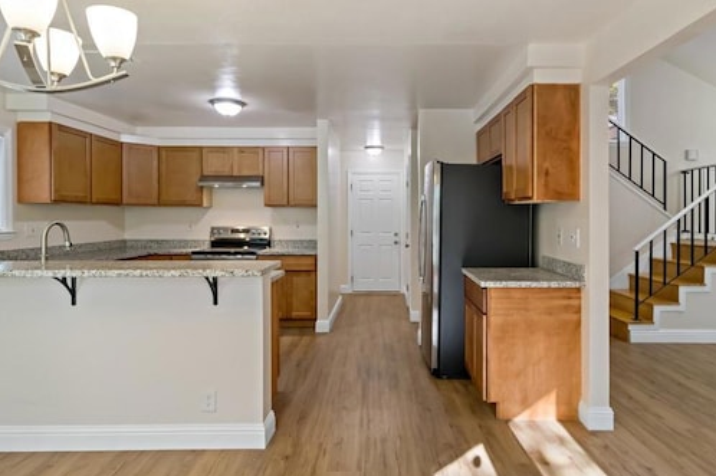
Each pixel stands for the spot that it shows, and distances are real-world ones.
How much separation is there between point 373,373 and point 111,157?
3803 mm

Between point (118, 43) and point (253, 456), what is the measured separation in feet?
7.10

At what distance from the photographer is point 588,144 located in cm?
285

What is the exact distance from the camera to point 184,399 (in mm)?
2768

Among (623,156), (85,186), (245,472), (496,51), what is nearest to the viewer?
(245,472)

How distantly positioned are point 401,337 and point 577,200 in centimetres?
265

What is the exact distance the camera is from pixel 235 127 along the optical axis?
18.6ft

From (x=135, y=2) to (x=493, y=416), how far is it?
3254 mm

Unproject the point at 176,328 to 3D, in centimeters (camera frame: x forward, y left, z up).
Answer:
(275, 104, -52)

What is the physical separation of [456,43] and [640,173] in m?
4.85

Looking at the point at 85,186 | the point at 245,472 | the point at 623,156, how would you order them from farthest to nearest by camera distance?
the point at 623,156, the point at 85,186, the point at 245,472

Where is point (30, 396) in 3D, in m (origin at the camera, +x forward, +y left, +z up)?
(2.78, 1.86, -0.90)

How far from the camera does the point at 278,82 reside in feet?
12.4

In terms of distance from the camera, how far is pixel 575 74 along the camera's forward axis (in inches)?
114

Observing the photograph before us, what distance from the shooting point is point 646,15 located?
2.20m

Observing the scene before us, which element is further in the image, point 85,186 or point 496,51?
point 85,186

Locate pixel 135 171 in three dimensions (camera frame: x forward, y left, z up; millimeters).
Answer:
(5564, 2621, 793)

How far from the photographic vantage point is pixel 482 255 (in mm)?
3683

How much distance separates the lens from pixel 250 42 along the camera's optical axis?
290 cm

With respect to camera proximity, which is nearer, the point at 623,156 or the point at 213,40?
the point at 213,40

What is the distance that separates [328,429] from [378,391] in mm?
680

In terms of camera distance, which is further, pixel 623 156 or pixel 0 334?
pixel 623 156

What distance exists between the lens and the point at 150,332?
9.04 ft
